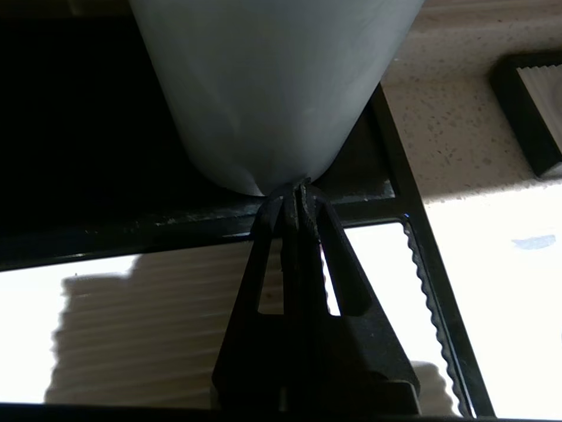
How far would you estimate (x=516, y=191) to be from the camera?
0.768ft

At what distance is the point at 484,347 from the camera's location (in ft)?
0.636

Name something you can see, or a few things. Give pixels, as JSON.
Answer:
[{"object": "grey cup", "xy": [269, 87]}]

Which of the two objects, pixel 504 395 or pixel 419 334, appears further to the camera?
pixel 504 395

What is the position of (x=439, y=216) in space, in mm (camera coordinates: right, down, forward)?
(90, 3, 222)

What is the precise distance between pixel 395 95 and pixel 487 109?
6.2 centimetres

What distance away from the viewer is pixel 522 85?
0.243 m

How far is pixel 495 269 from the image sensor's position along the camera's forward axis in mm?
213

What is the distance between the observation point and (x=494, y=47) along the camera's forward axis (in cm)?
24.8

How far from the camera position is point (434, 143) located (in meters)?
0.243

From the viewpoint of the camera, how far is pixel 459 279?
0.207m

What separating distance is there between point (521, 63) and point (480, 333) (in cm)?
17.2

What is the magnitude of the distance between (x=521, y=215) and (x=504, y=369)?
8.9 centimetres

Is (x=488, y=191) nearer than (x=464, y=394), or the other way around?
(x=464, y=394)

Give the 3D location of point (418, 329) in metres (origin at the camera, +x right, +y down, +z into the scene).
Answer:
(0.050, 0.044, 0.143)

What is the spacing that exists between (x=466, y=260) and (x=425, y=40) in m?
0.132

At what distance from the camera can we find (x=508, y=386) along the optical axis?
0.615ft
